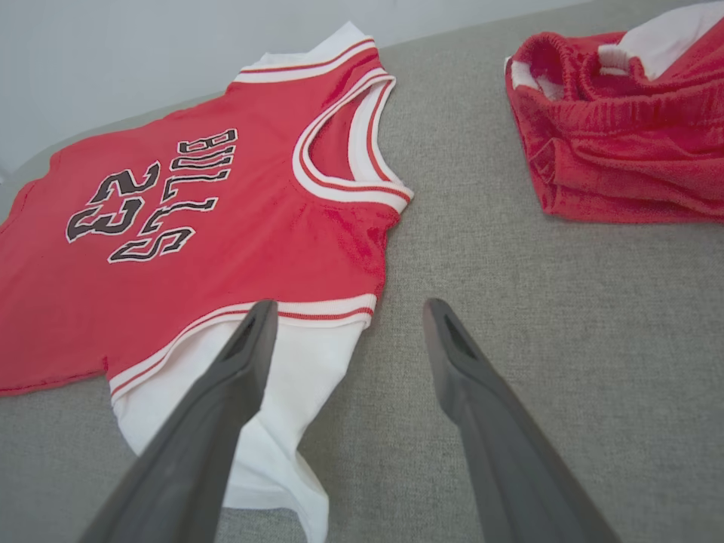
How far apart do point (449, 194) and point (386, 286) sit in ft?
0.215

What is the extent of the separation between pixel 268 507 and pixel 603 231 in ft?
0.652

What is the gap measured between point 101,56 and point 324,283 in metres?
0.688

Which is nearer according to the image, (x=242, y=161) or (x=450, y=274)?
(x=450, y=274)

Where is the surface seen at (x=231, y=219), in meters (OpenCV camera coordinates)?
(-0.088, -0.035, 0.250)

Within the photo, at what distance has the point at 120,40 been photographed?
57.5cm

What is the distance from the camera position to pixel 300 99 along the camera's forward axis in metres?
0.318

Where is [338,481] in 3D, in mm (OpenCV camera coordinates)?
(-10, 91, 160)

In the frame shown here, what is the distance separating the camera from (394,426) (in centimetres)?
16.1

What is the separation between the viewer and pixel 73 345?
0.786 feet

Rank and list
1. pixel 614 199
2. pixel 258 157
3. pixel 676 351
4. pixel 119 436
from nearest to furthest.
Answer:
pixel 676 351, pixel 614 199, pixel 119 436, pixel 258 157

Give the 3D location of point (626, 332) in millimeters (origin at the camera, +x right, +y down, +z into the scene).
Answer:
(108, 25, 151)

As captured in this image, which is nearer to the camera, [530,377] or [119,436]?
[530,377]

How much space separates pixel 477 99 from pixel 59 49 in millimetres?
732

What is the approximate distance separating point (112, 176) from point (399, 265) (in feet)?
1.033

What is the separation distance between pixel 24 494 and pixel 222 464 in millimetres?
248

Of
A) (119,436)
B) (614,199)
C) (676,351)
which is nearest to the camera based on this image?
(676,351)

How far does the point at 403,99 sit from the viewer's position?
0.280 m

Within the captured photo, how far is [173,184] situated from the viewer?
297 mm

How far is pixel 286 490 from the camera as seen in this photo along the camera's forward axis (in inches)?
5.54

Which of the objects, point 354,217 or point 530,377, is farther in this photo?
point 354,217

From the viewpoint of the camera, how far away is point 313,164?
256 millimetres

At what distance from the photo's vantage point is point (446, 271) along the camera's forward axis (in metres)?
0.186
